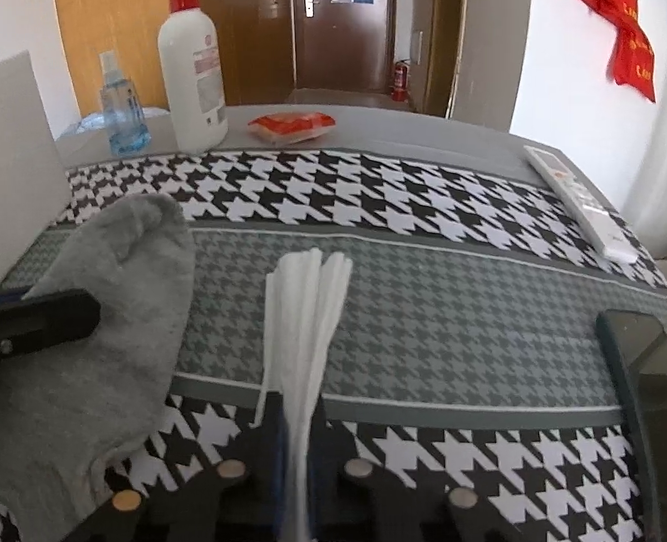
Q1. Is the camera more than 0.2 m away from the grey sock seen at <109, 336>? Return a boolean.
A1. false

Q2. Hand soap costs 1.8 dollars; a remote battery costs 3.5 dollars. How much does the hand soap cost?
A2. 1.8 dollars

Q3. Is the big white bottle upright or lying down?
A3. Upright

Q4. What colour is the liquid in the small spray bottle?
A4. The liquid is blue.

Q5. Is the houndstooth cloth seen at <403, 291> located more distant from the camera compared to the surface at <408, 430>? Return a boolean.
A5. true

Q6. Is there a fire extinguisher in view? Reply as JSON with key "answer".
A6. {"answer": "yes"}

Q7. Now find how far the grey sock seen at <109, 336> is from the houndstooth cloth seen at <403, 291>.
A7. 0.141 m

